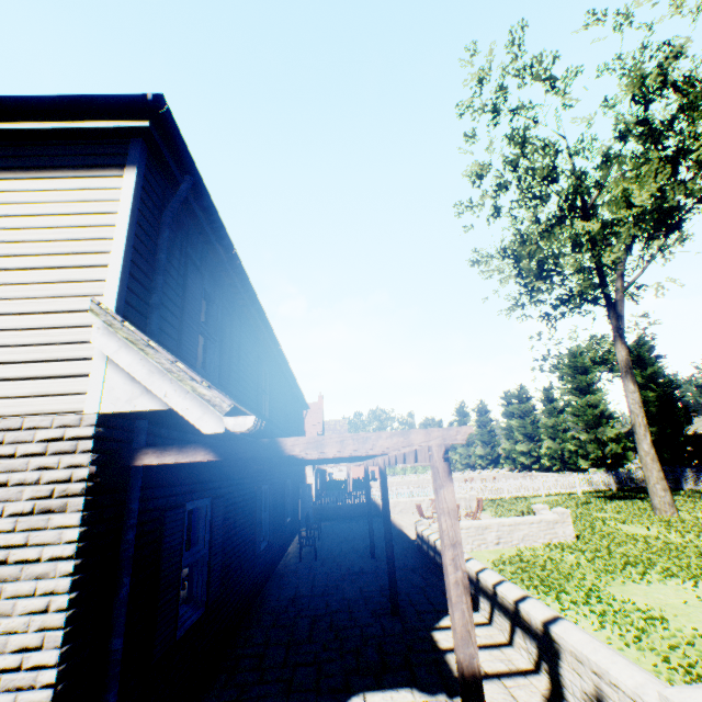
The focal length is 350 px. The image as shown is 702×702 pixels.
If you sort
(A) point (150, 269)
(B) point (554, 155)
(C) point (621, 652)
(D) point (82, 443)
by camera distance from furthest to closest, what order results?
(B) point (554, 155) > (C) point (621, 652) > (A) point (150, 269) > (D) point (82, 443)

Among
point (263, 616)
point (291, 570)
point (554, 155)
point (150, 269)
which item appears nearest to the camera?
point (150, 269)

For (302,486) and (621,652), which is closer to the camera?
(621,652)

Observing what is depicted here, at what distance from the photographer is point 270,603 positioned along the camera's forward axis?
8.15 meters

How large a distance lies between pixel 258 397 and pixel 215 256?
442 centimetres

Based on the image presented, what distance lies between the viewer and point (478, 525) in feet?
39.6

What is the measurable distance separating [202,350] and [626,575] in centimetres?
1301

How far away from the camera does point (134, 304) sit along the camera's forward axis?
151 inches

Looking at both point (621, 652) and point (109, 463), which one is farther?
point (621, 652)

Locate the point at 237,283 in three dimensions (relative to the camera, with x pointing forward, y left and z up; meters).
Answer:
(7.61, 2.46, 1.46)

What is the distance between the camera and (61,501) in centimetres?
293

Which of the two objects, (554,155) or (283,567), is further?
(554,155)

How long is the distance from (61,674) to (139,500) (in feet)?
4.59

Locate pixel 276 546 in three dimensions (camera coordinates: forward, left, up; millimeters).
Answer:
(11477, 2421, -6402)

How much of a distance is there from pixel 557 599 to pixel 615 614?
1.04 meters

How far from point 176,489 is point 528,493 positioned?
26687 millimetres

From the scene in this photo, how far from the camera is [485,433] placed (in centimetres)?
5584

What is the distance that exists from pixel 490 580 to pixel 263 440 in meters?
5.50

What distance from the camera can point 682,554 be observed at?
32.0ft

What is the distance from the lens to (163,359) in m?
3.15

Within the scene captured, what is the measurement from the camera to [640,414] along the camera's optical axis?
16.4 metres

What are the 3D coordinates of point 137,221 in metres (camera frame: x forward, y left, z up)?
(4.00, 2.43, 1.48)

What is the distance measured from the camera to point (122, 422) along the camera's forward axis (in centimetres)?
352
